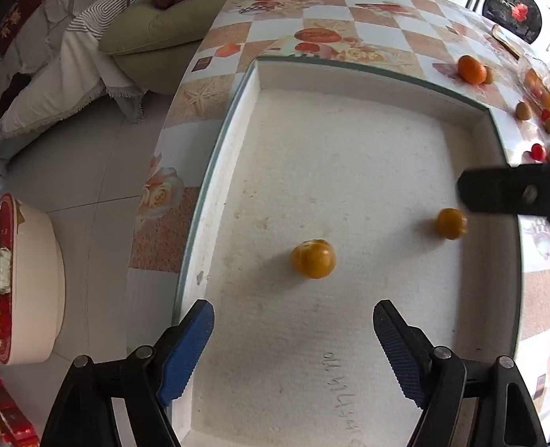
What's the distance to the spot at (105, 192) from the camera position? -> approx. 877 mm
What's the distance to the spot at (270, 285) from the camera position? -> approx. 142 mm
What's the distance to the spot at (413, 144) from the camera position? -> approx. 160 mm
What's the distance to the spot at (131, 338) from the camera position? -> approx. 146 mm
